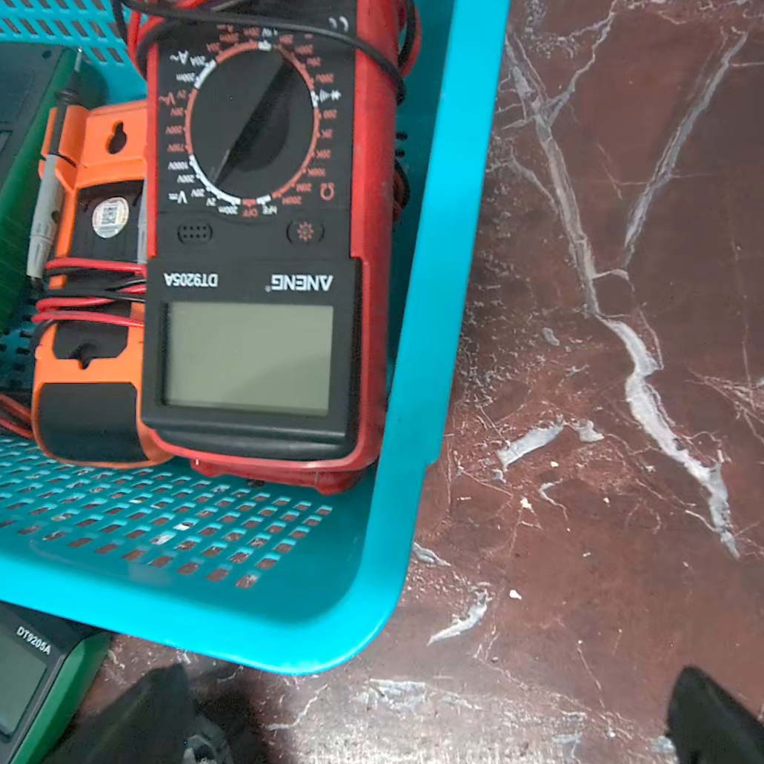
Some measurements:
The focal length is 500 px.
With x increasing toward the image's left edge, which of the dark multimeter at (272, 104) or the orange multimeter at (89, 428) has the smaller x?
the dark multimeter
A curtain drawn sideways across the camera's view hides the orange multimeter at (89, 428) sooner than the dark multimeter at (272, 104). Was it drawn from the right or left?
left
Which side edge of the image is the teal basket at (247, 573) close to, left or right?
left
